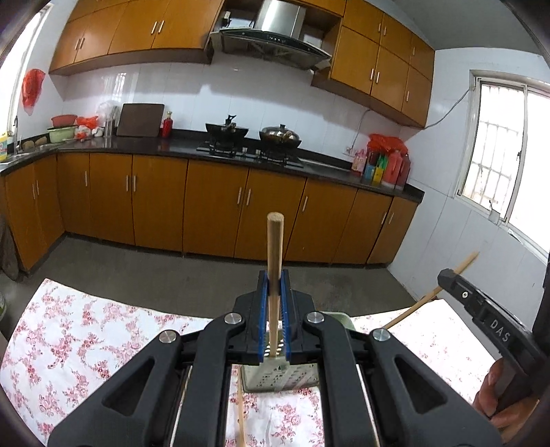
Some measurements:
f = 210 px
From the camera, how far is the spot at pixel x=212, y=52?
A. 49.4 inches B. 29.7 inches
A.
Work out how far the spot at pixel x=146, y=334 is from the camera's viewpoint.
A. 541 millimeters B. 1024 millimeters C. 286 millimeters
C.
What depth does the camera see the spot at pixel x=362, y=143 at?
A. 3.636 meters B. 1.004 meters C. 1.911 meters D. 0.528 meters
C.
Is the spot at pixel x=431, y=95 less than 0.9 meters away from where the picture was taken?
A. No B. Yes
A.
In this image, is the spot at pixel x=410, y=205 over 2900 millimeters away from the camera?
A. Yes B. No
B.
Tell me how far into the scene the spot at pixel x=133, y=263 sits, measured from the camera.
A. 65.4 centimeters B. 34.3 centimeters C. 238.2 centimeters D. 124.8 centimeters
D.
